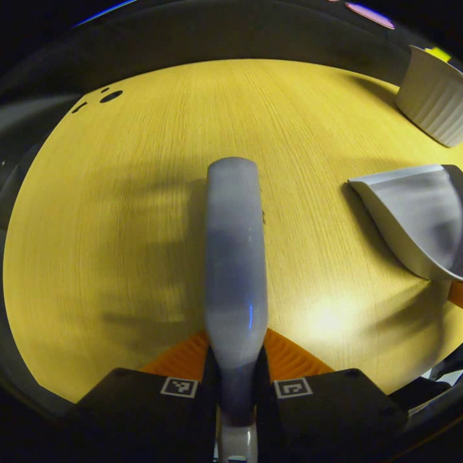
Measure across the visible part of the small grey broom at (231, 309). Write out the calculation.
Physical size ≈ 3.4 cm
Opposite edges: (204, 309), (267, 309)
Size in pixels = 267 − 204 = 63 px
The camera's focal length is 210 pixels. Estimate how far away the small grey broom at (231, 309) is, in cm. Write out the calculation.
Depth = focal length × physical size ÷ size in pixels = 210 × 3.4 ÷ 63 = 11.3 cm
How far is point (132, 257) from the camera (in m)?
0.16
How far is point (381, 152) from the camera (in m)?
0.21
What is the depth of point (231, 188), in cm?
12.5
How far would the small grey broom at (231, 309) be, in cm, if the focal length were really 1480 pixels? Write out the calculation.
Depth = focal length × physical size ÷ size in pixels = 1480 × 3.4 ÷ 63 = 79.9 cm
